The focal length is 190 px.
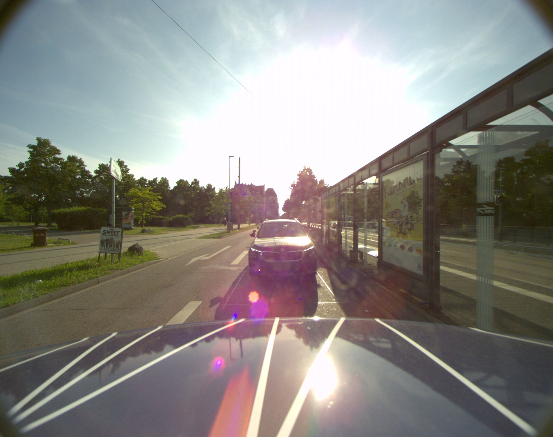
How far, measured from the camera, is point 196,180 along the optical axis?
57356mm

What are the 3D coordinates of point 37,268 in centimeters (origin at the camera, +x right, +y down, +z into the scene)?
(-770, 153, 623)

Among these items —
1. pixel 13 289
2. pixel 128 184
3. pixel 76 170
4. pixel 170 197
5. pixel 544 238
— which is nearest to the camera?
pixel 13 289

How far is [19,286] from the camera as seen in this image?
456 cm

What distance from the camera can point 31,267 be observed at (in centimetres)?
620

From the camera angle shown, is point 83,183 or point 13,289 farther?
point 83,183

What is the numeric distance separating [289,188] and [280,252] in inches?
494

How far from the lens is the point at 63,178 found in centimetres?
3077

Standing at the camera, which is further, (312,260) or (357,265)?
(357,265)

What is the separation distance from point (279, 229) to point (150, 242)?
1109 cm

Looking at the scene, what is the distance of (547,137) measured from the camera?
2.62 metres

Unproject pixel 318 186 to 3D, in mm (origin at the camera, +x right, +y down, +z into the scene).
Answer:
(3516, -2937, 16628)

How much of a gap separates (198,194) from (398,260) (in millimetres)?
59090

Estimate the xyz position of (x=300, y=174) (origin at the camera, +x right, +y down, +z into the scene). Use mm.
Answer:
(1974, -4041, 17076)

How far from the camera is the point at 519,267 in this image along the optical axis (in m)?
7.08

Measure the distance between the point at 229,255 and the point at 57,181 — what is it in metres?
38.4

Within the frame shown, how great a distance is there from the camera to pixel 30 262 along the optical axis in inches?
273

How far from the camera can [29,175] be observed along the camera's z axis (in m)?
29.5

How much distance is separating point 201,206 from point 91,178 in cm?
2309

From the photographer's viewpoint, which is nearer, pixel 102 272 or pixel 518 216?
pixel 102 272

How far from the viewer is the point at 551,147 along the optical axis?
2755 millimetres

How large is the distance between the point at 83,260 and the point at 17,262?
1.79 meters

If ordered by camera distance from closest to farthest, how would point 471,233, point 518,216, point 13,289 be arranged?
1. point 13,289
2. point 471,233
3. point 518,216
